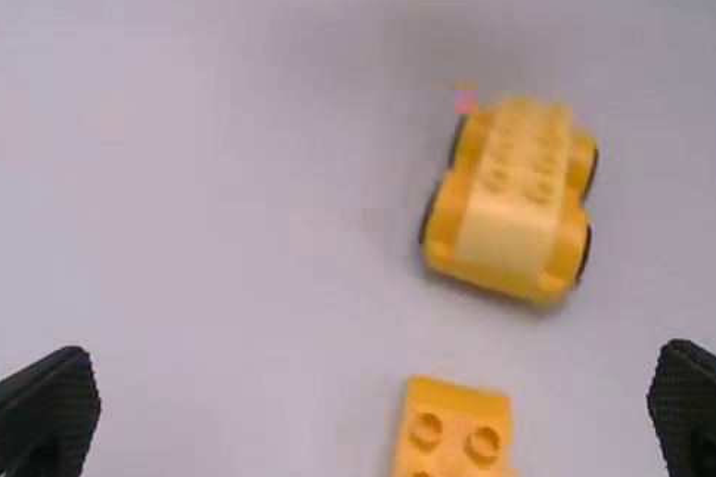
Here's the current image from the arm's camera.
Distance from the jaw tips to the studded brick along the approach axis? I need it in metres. 0.042 metres
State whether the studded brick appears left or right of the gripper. right
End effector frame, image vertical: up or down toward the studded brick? down
